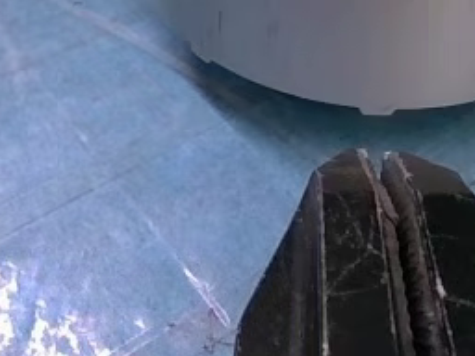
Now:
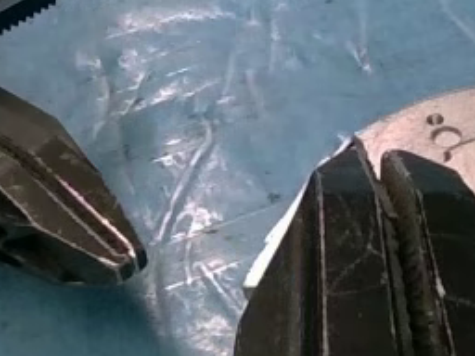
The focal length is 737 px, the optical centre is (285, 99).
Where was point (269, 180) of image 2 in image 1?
out of view
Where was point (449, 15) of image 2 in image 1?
out of view
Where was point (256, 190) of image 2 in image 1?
out of view
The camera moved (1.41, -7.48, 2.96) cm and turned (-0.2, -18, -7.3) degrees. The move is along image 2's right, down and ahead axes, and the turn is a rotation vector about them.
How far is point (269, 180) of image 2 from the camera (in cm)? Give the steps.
Match in image 1: out of view, so can't triangulate
Depth by eye ≈ 18.4 cm
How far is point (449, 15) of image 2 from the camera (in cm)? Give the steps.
Match in image 1: out of view, so can't triangulate
Depth by eye ≈ 22.3 cm
